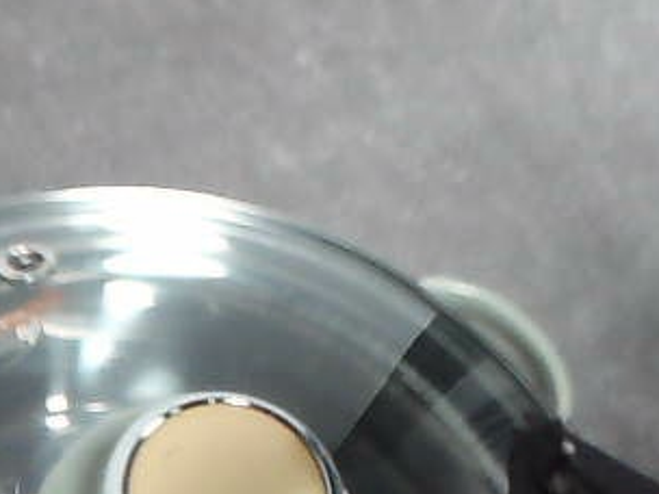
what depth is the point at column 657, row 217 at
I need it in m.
0.575 metres.

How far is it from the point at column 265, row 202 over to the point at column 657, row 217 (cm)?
23.1 centimetres.

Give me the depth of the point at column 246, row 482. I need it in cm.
18.3 centimetres.

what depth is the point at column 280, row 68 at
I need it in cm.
56.6 centimetres.

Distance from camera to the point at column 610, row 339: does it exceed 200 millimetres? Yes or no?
Yes.

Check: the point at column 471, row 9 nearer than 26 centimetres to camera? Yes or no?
No.

